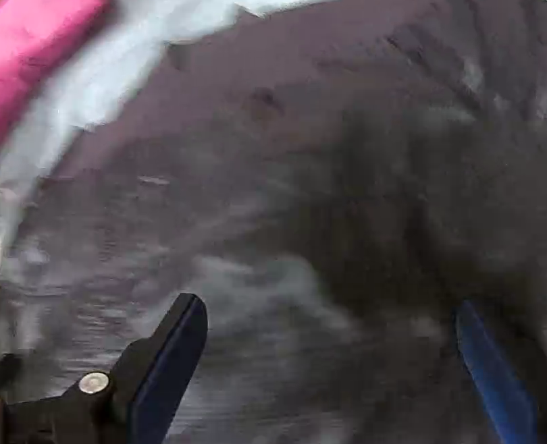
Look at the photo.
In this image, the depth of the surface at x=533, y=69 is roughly 13.0 centimeters.
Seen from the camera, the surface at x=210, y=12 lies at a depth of 40.6 centimeters.
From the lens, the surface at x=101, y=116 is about 44.4 centimeters away.
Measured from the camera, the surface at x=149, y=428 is 7.6 centimeters away.
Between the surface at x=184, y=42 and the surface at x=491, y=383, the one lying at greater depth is the surface at x=184, y=42.
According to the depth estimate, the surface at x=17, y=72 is 42.2 centimeters from the camera.
